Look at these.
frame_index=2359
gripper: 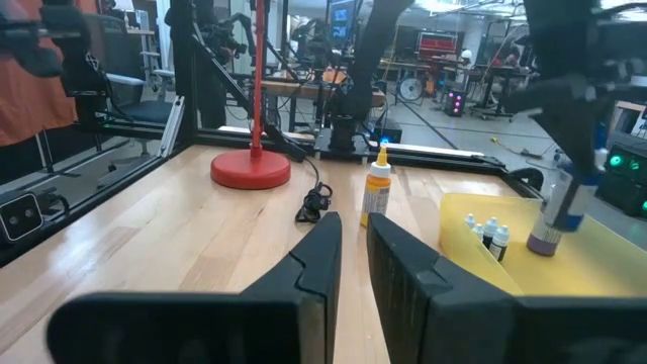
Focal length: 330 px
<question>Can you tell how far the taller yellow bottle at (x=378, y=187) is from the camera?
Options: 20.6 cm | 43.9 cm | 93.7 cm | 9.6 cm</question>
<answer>43.9 cm</answer>
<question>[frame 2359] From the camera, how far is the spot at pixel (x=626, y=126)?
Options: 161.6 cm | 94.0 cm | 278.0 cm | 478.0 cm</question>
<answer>278.0 cm</answer>
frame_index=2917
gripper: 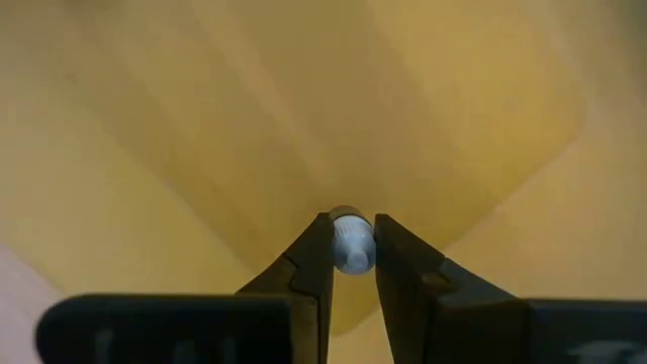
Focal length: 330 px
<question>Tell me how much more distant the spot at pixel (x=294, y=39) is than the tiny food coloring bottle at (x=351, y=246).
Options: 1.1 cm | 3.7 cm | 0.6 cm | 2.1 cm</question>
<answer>3.7 cm</answer>
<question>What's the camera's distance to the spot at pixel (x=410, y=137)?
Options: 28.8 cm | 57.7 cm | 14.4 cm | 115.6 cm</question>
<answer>14.4 cm</answer>
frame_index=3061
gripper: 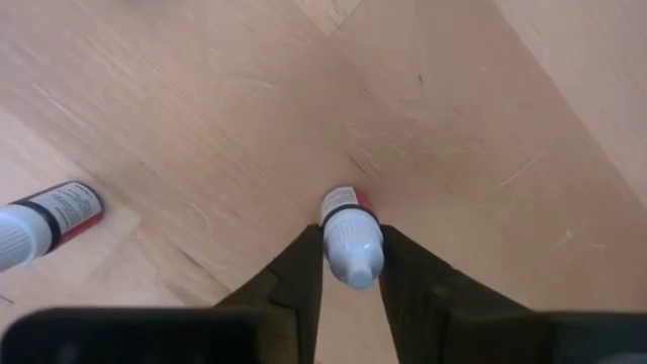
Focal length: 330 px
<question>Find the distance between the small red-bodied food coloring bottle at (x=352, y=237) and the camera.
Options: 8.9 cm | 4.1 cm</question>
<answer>8.9 cm</answer>
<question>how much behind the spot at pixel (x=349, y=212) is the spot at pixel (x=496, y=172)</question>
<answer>2.3 cm</answer>
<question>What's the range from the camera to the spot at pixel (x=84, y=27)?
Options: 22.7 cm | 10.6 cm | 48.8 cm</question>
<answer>10.6 cm</answer>
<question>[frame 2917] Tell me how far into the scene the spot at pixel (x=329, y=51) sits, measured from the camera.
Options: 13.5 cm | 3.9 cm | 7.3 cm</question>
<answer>13.5 cm</answer>
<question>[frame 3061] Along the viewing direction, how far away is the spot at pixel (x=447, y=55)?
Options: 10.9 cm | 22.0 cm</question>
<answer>10.9 cm</answer>
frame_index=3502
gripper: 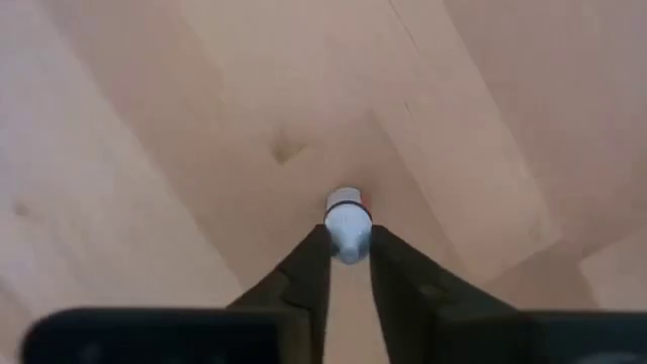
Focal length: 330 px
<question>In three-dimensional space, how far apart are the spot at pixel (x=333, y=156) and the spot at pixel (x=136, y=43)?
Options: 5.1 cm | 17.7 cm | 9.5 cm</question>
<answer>9.5 cm</answer>
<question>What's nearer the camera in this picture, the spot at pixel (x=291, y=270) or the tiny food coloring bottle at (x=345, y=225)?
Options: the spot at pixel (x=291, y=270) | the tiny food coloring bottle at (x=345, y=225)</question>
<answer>the spot at pixel (x=291, y=270)</answer>
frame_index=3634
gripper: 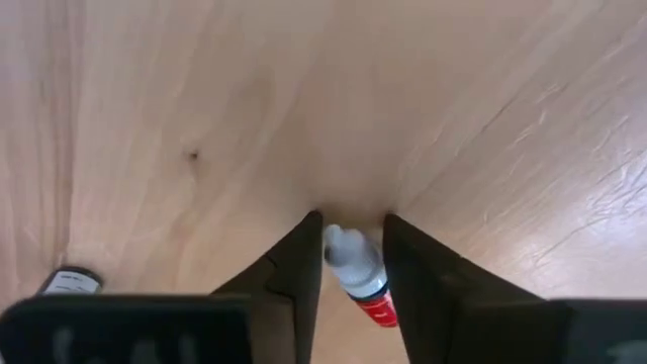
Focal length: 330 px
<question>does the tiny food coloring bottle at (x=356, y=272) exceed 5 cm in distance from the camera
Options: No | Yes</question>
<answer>Yes</answer>
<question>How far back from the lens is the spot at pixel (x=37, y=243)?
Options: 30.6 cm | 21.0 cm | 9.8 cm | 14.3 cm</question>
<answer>9.8 cm</answer>
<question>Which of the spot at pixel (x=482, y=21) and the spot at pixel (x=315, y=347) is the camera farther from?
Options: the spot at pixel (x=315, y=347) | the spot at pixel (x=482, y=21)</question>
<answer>the spot at pixel (x=315, y=347)</answer>
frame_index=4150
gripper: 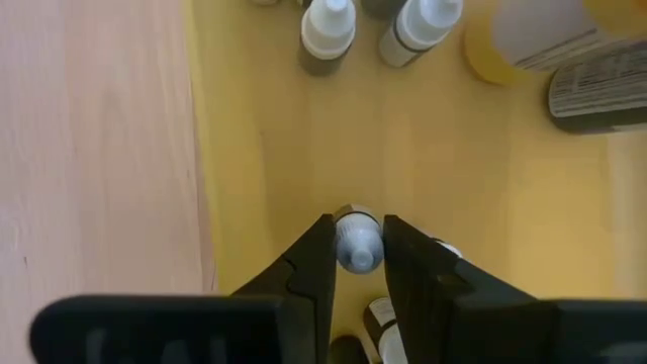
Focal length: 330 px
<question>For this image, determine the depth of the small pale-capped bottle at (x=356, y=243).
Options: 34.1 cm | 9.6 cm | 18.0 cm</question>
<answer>9.6 cm</answer>
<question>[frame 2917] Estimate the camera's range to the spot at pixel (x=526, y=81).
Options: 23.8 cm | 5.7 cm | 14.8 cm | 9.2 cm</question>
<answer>14.8 cm</answer>
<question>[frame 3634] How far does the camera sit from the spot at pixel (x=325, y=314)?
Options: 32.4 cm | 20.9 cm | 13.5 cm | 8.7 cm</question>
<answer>13.5 cm</answer>
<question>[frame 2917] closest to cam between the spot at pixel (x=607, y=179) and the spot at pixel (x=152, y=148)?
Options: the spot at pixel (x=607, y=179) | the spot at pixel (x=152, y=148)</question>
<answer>the spot at pixel (x=152, y=148)</answer>
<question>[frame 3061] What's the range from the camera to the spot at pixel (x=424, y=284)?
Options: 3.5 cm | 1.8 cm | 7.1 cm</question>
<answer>7.1 cm</answer>
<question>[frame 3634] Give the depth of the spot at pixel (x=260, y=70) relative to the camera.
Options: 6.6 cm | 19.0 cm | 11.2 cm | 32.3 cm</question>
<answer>6.6 cm</answer>
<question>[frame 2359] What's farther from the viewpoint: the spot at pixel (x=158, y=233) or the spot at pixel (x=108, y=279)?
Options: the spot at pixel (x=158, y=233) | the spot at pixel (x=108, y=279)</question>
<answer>the spot at pixel (x=158, y=233)</answer>
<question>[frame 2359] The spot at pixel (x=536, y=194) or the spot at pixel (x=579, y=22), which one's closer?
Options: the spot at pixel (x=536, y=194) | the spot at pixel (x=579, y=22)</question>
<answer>the spot at pixel (x=579, y=22)</answer>
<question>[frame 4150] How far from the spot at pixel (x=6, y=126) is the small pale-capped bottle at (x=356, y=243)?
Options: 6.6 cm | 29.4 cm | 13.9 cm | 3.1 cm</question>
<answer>13.9 cm</answer>
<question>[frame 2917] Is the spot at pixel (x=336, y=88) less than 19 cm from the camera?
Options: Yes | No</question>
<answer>Yes</answer>
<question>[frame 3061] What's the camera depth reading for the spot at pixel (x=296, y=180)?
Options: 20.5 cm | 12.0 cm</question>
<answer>12.0 cm</answer>
